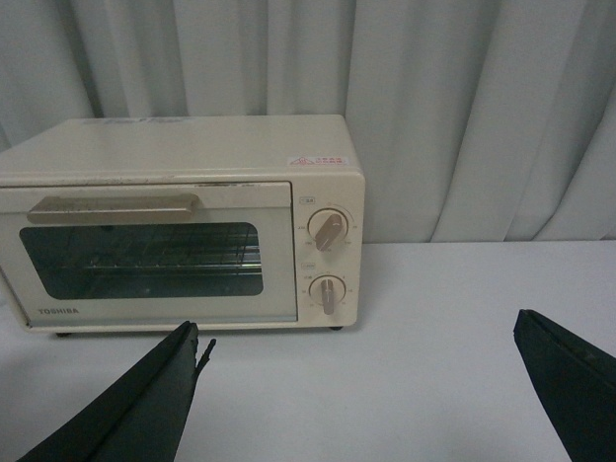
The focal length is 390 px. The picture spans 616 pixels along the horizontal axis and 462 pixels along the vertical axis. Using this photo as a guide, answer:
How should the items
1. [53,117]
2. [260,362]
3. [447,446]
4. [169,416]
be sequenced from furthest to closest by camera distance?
[53,117]
[260,362]
[447,446]
[169,416]

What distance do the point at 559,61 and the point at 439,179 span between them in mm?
190

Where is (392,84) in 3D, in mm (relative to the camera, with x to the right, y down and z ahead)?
(102, -177, 476)

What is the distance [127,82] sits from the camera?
0.47 metres

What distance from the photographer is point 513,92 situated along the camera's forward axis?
46.2cm

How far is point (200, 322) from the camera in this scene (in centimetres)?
41.5

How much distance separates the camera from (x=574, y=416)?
0.08m

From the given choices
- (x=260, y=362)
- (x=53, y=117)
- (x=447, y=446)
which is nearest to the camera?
(x=447, y=446)

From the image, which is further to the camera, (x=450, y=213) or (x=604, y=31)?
(x=450, y=213)

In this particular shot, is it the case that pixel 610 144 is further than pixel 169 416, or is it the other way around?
pixel 610 144

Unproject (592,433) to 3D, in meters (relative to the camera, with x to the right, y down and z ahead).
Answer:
(0.057, 0.040, 0.077)

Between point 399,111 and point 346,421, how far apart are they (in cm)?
36.4

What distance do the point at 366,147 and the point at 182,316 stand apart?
31.0cm

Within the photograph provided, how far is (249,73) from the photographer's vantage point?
47.6 cm

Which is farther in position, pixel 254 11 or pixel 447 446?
pixel 254 11

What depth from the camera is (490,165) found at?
51.9 cm

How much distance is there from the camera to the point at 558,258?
1.882ft

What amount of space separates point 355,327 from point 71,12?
0.49 m

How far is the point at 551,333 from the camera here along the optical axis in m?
0.09

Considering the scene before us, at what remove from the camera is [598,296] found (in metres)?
0.50

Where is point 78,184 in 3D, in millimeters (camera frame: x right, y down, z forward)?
(-194, -40, 331)

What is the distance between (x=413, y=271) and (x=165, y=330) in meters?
0.33

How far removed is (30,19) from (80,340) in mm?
363
